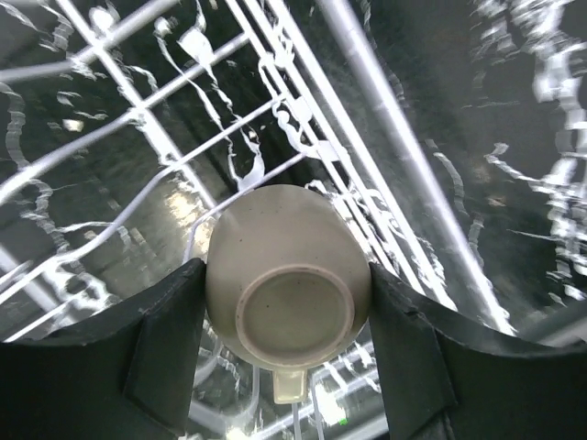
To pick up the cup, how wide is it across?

60 millimetres

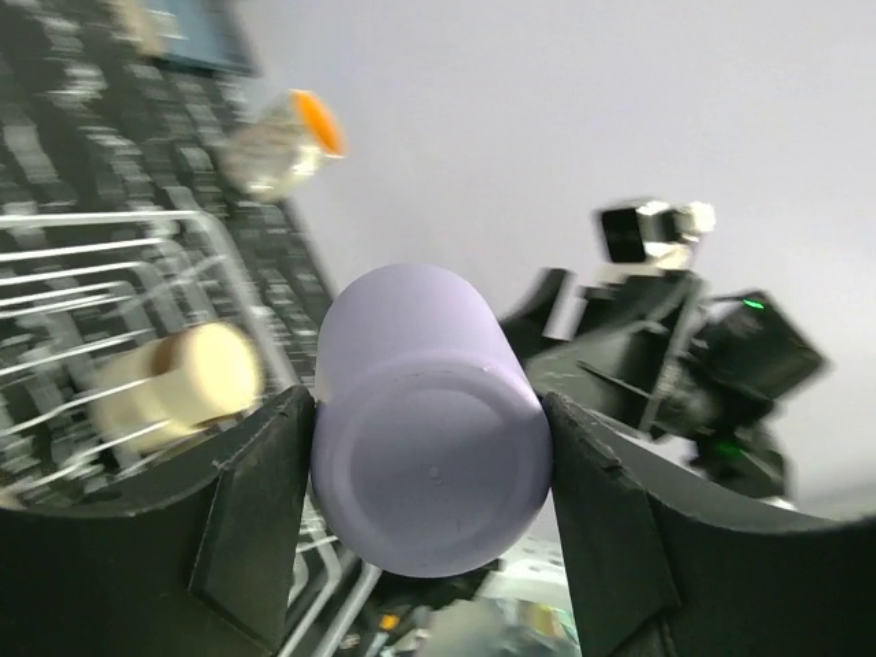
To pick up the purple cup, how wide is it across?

54 millimetres

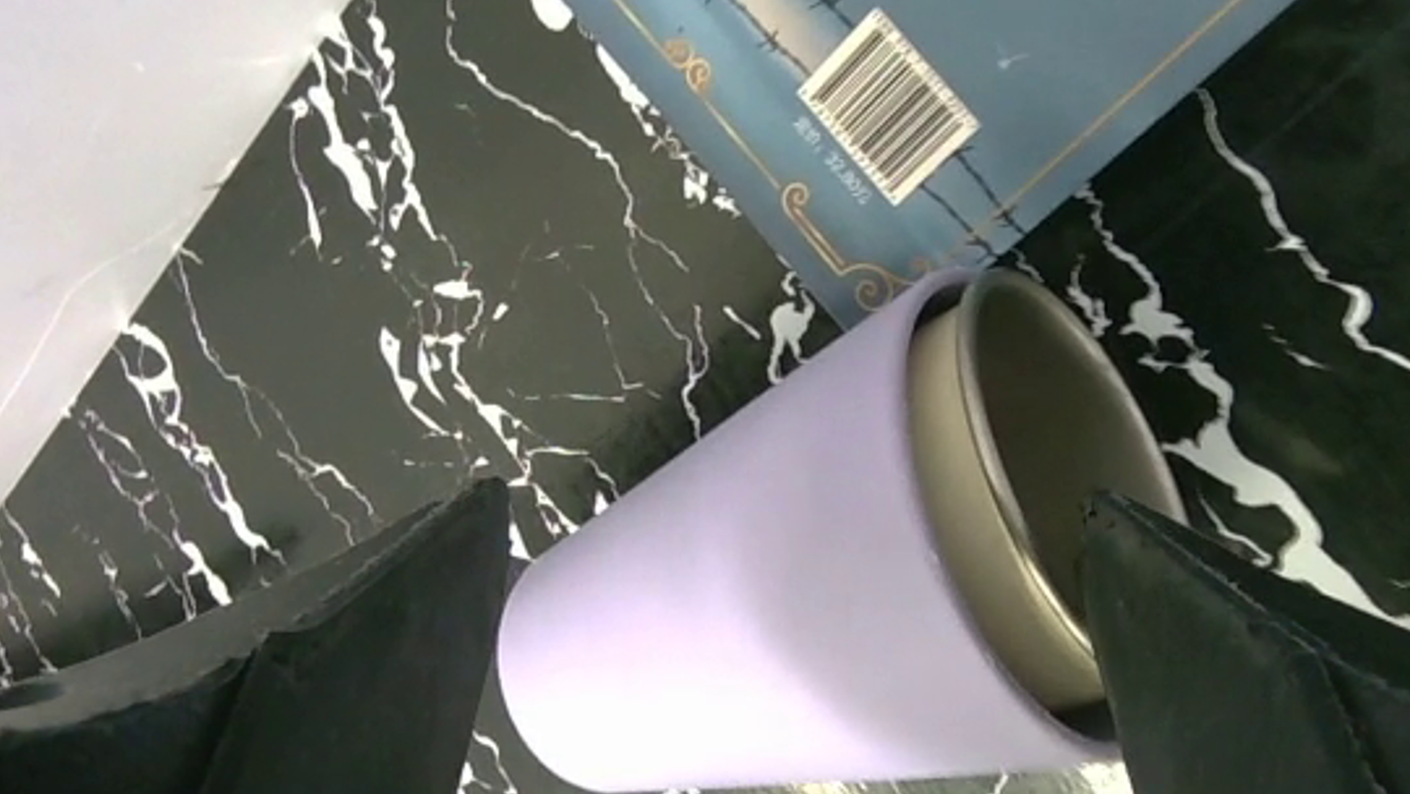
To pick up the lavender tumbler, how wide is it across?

73 millimetres

